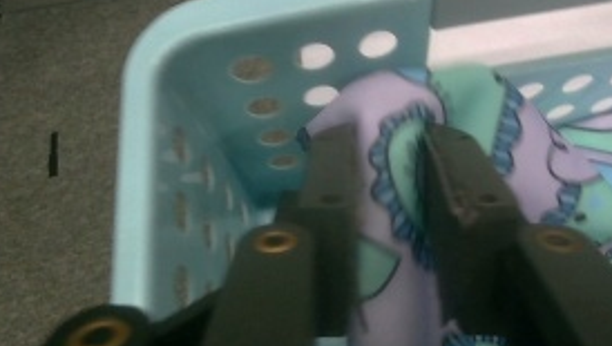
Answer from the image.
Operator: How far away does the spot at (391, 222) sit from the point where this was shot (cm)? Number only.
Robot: 8.3
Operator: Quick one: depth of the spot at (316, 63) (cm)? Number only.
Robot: 10.9
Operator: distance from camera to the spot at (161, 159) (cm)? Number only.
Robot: 9.6
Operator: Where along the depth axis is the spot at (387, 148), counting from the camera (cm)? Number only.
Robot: 8.9
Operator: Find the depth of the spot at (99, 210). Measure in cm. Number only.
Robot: 89.7
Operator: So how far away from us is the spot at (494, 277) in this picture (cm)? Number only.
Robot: 7.2
